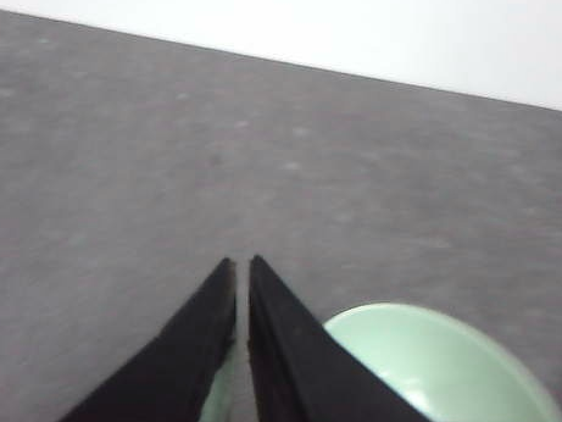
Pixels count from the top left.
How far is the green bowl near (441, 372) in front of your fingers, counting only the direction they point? 16.0 cm
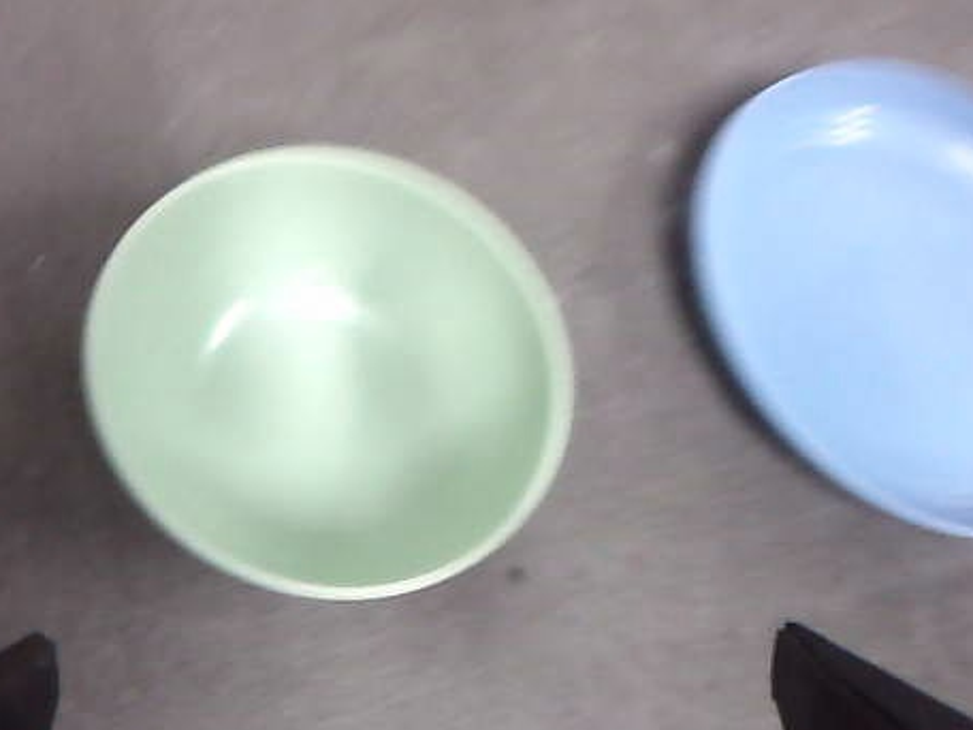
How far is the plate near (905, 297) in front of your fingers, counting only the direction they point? 28.2 cm
